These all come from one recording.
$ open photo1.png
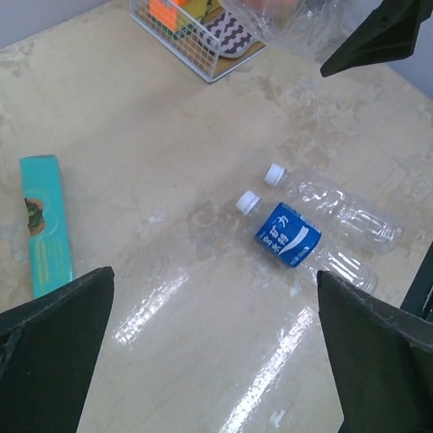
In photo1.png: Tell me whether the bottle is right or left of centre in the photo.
right

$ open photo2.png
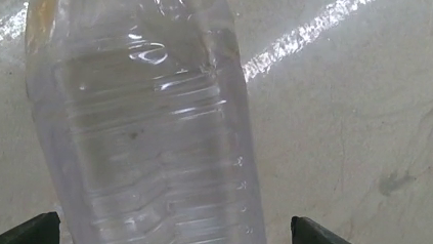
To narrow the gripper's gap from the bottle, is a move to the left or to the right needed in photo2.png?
left

